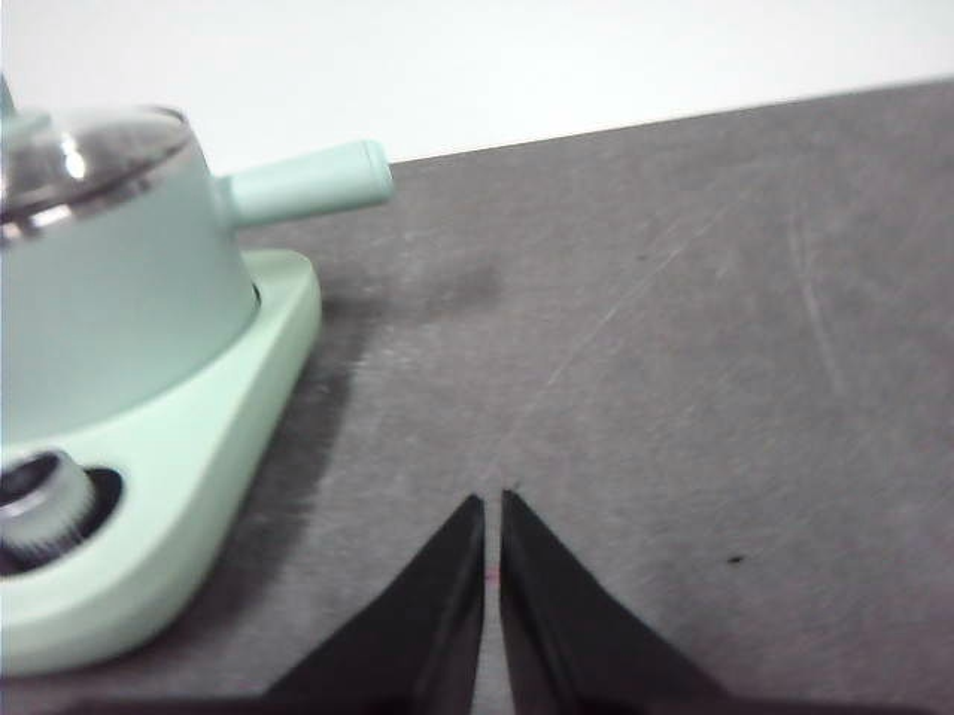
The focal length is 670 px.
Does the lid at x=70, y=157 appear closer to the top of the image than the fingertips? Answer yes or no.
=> yes
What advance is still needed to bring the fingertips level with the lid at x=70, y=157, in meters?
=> 0.166
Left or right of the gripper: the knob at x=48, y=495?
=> left
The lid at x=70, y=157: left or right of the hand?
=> left
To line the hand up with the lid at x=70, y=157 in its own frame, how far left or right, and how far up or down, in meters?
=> left 0.161, up 0.049
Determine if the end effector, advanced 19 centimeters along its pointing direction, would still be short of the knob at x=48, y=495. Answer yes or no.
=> no
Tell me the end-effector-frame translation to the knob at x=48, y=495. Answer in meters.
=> left 0.147, down 0.052, forward 0.088
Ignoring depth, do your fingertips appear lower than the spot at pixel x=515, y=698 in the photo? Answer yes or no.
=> no
